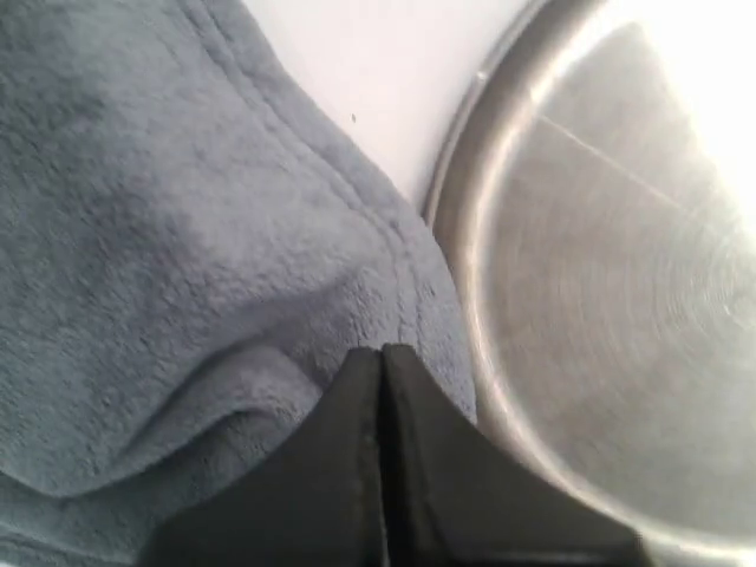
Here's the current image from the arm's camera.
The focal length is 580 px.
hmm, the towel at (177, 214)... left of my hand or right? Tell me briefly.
Going by the photo, left.
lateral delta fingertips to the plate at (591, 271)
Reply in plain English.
7.6cm to the right to line up with the plate at (591, 271).
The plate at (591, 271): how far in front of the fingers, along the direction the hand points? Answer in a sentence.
The plate at (591, 271) is 9.5cm ahead.
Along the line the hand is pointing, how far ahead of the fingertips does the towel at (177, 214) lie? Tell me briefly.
3.2cm forward.
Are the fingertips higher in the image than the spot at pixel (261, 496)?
Yes.
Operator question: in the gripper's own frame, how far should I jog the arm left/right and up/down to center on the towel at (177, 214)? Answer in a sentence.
The alignment correction needed for the towel at (177, 214) in the gripper frame is 4.8cm to the left and 3.3cm up.
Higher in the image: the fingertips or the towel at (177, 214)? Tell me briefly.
In the image, the towel at (177, 214) appears higher than the fingertips.
